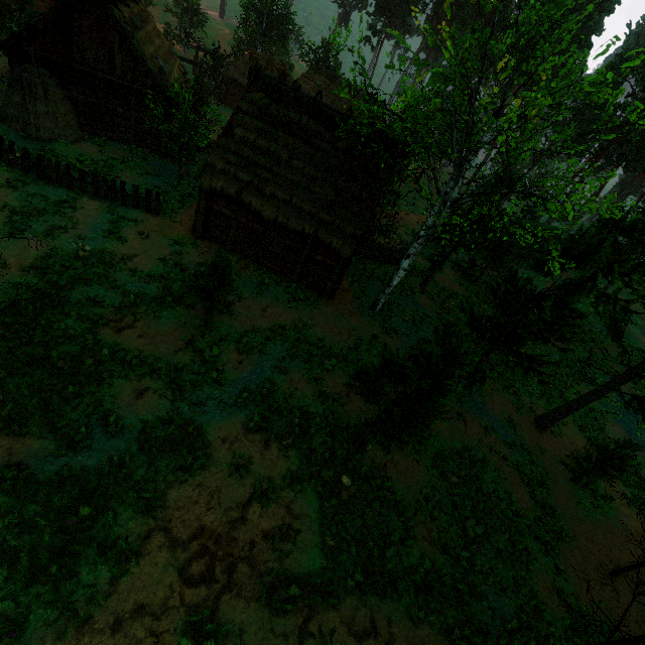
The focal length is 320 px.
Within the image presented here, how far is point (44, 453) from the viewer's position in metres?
7.95

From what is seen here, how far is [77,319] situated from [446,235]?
15586 mm

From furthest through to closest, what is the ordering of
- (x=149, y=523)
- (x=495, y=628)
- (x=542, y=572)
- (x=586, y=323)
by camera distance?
(x=586, y=323)
(x=542, y=572)
(x=495, y=628)
(x=149, y=523)

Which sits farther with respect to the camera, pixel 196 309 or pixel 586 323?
pixel 586 323

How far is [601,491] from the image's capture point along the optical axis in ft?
55.7

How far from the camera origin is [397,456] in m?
12.3

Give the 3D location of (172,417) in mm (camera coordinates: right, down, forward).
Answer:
(-4655, 2962, 10031)

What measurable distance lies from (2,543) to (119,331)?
687 cm

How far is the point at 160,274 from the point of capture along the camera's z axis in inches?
573

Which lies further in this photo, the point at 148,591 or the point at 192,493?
the point at 192,493

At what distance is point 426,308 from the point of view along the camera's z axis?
70.8 ft

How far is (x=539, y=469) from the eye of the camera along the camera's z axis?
15906mm

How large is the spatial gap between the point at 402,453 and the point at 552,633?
641 cm

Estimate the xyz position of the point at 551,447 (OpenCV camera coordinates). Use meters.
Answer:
(12.82, 7.02, 18.03)

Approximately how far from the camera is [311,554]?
8703 millimetres

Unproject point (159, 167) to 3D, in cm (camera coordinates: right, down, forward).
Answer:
(-1102, -1048, 2184)

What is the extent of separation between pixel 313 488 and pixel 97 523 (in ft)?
18.2

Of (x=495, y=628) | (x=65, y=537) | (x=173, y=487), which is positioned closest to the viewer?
(x=65, y=537)

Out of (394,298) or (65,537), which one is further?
(394,298)

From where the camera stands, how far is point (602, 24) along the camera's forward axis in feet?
193

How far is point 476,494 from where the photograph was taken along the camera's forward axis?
487 inches

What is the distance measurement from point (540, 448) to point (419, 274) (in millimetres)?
13759

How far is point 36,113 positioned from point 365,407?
22.9 meters
